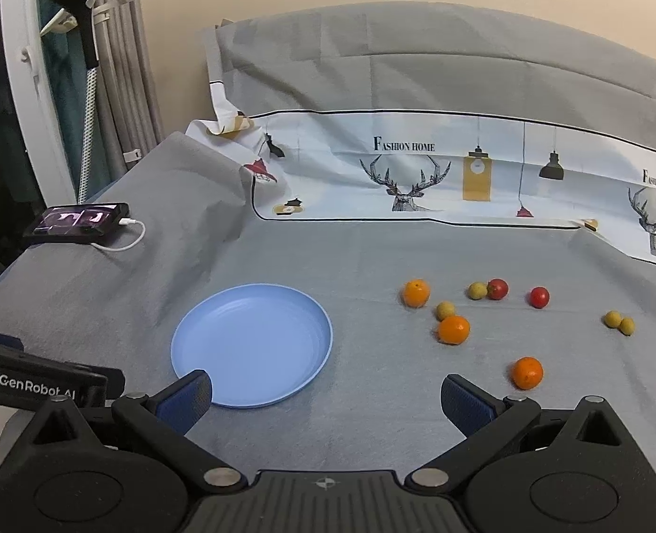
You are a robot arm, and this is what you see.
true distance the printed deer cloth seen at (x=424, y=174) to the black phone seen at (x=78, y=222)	62.8 cm.
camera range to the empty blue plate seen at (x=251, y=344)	42.1 cm.
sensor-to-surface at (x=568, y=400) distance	32.2 cm.
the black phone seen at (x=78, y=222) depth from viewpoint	37.3 cm.
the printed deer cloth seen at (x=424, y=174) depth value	69.9 cm.
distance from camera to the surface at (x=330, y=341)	39.7 cm.
